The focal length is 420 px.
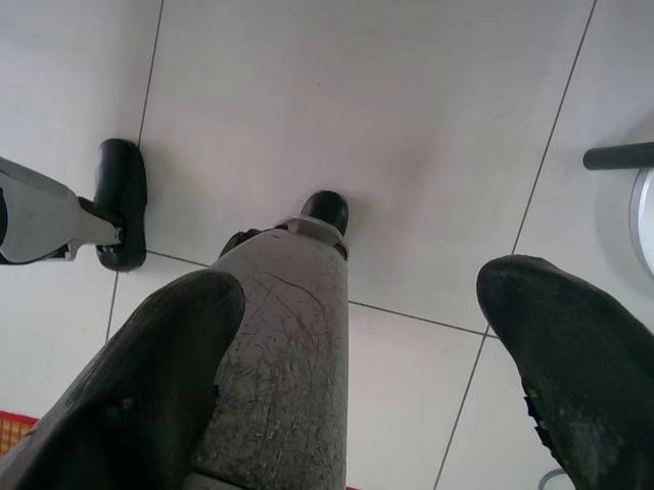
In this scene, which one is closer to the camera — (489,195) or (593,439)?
(593,439)

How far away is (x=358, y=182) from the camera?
56.1 cm

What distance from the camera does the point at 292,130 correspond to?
55.8cm

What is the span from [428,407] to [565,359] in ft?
1.97

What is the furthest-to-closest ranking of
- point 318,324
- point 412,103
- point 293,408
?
point 412,103 > point 318,324 > point 293,408

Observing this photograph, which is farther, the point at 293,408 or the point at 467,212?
the point at 467,212

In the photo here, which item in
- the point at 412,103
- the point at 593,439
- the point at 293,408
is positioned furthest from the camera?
the point at 412,103

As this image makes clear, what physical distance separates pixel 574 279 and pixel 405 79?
514mm

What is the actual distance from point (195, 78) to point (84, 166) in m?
0.20

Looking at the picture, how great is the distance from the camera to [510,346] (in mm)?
91

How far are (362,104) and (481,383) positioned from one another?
1.428 feet

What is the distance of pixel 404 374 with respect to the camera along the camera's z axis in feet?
2.00

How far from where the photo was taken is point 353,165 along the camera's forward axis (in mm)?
558

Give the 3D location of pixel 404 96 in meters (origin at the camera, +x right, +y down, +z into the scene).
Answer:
(0.102, -0.191, 0.540)

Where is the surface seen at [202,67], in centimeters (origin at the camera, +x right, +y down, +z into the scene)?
(-16.7, -23.6, 55.5)

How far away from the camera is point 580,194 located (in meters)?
0.55

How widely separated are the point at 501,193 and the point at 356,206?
195 millimetres

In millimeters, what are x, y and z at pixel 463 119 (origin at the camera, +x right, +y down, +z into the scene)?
(180, -160, 539)

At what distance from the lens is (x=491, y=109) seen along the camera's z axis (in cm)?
53.6

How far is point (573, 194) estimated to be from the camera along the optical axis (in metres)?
0.55

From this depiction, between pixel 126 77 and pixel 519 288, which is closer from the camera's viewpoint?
pixel 519 288

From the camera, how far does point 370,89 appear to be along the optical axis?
542 mm

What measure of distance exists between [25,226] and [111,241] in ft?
0.66
